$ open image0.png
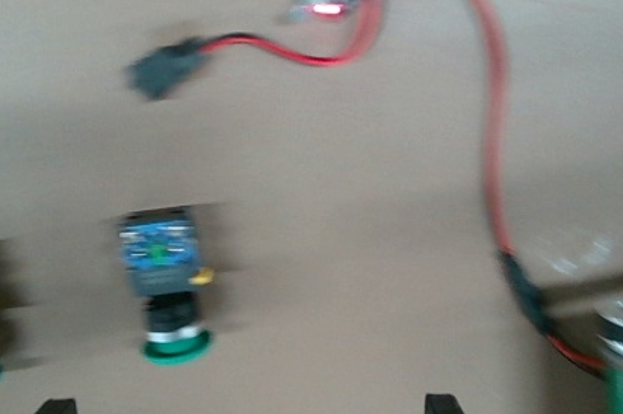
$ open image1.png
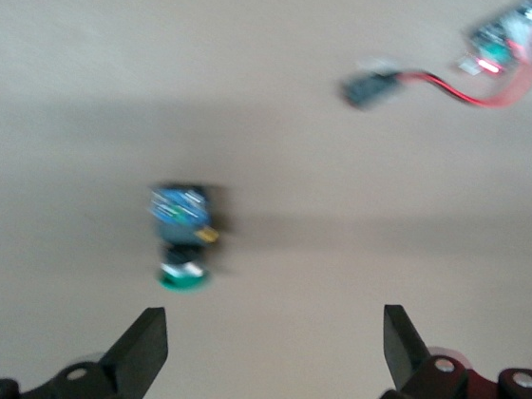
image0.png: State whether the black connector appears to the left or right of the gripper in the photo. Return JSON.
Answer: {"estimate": "left"}
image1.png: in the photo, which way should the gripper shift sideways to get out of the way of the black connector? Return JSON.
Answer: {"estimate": "left"}
